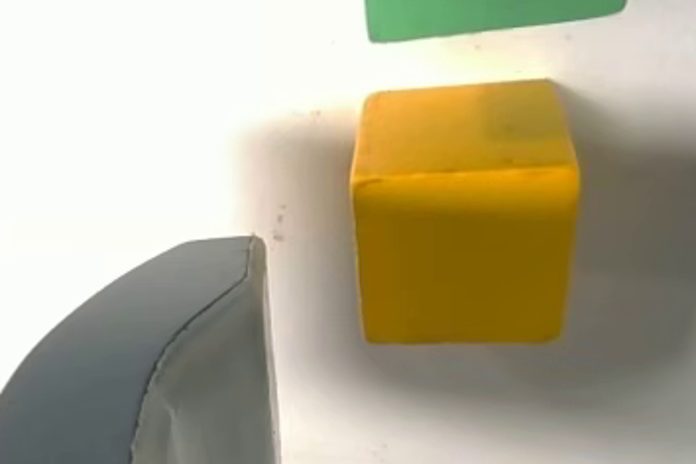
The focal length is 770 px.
The yellow cube seen at [464, 187] width? No need to be exact. Reply in plain English.
In reality, the yellow cube seen at [464, 187] is 4 centimetres wide.
Tell me how far into the scene the yellow cube seen at [464, 187] sits, measured from the camera. No need to be exact. Reply in plain English.
From the viewpoint of this photo, the yellow cube seen at [464, 187] is 14 centimetres away.
